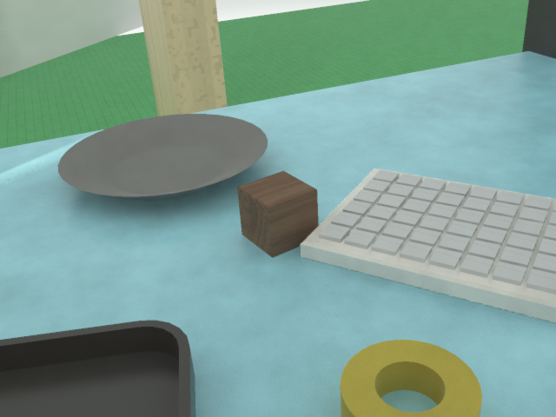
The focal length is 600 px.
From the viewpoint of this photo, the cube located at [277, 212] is 40.1 centimetres away.
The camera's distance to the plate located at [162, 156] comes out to 57.5 centimetres.
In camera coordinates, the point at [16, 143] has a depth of 263.4 centimetres.
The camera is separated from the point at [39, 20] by 384.5 centimetres.
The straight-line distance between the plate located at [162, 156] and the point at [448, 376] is 37.3 centimetres.
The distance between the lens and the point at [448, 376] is 28.2 centimetres.
